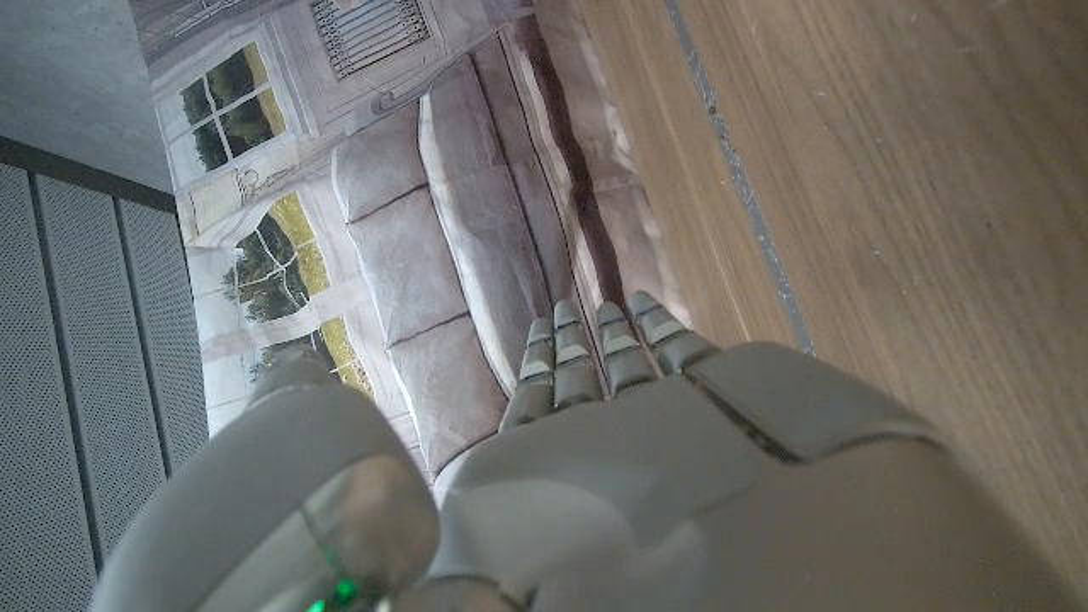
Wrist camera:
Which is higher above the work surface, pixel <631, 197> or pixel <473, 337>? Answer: Pixel <473, 337>
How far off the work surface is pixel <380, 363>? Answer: Approx. 46.2 cm
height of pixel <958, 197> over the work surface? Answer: Approx. 0.0 cm
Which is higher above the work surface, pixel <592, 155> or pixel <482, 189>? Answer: Pixel <482, 189>
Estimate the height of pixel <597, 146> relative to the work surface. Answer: Approx. 4.7 cm
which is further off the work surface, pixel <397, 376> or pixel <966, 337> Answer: Pixel <397, 376>
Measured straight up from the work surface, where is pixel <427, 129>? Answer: Approx. 28.5 cm
